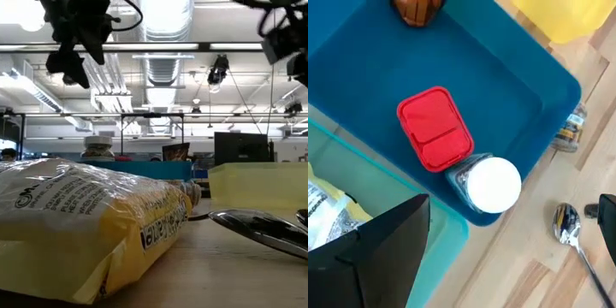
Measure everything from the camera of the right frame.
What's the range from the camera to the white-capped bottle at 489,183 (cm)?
21.8 centimetres
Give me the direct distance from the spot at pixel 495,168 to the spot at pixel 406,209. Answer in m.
0.136 metres
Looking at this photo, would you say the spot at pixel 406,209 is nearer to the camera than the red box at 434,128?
Yes
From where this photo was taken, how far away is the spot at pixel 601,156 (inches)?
14.3 inches
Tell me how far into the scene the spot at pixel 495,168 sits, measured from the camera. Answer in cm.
22.0 centimetres
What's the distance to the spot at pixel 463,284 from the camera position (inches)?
12.7 inches
